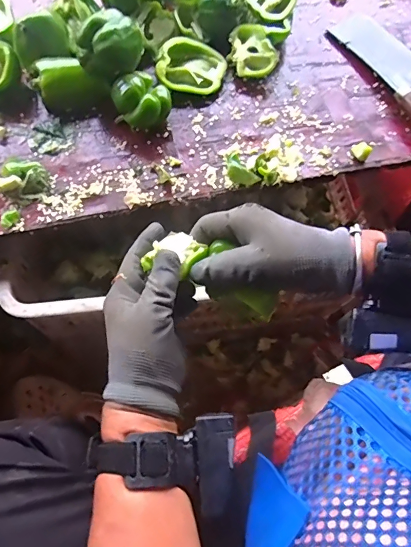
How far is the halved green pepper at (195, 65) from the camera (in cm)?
53.6
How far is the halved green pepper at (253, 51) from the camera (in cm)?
54.9
